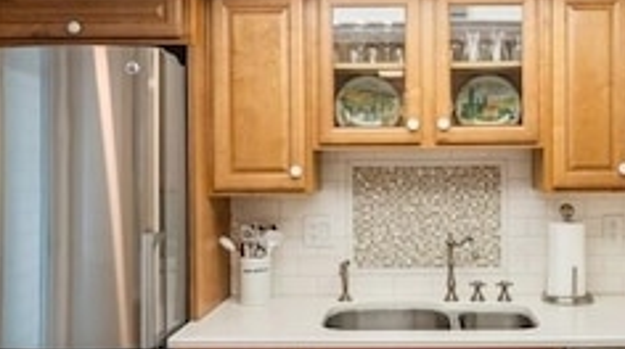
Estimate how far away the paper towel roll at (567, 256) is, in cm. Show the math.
Edges: (567, 221), (567, 303)
True size ≈ 32.5 cm
Size in the image = 303 − 221 = 82 px
Focal length ≈ 770 px
Depth = focal length × true size ÷ size in the image = 770 × 32.5 ÷ 82 = 305.2 cm
